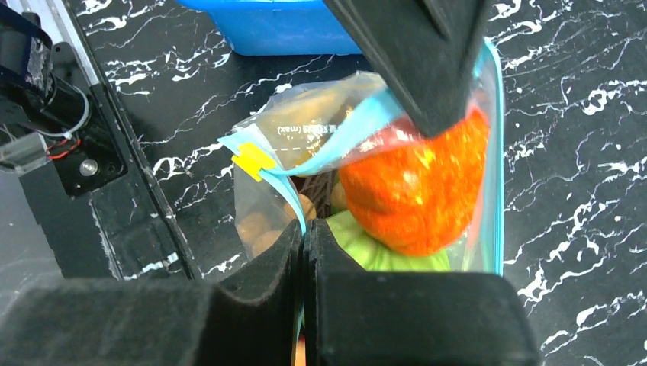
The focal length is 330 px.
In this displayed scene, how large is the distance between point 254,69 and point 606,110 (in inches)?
17.62

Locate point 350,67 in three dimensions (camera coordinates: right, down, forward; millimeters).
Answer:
(34, -151, 418)

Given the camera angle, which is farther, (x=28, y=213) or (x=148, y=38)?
(x=148, y=38)

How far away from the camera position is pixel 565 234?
0.376 m

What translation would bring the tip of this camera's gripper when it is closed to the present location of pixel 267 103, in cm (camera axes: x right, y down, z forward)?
(-6.1, -11.9, 25.4)

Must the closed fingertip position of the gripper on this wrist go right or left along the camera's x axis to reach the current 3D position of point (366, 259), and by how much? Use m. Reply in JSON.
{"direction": "right", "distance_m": 0.028}

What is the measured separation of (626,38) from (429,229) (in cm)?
51.8

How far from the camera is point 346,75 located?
1.363 ft

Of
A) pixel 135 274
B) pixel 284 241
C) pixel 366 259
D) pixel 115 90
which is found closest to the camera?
pixel 284 241

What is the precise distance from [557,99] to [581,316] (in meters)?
0.259

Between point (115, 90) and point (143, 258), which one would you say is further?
point (115, 90)

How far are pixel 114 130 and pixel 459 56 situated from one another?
16.27 inches

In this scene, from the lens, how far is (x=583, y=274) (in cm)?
36.6

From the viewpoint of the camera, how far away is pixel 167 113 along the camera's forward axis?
1.312ft

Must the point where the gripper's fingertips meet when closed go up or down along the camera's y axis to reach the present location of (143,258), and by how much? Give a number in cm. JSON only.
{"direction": "down", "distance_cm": 6.3}

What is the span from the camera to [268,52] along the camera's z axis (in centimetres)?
40.8

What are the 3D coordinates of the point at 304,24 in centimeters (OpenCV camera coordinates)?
(-2.1, -17.0, 34.5)

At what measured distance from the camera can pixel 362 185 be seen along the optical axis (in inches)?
5.36

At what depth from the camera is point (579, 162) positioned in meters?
0.396

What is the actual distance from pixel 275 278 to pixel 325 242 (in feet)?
0.115

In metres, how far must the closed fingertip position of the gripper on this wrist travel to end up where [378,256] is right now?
0.036

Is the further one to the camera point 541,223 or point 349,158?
point 541,223

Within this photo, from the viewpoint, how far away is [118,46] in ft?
1.376

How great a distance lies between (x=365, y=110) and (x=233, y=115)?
30.8cm

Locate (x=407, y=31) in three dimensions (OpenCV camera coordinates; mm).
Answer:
(25, -47, 101)

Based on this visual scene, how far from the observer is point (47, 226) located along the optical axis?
366mm

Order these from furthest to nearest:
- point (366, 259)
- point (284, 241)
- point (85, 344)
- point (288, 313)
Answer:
1. point (366, 259)
2. point (284, 241)
3. point (288, 313)
4. point (85, 344)
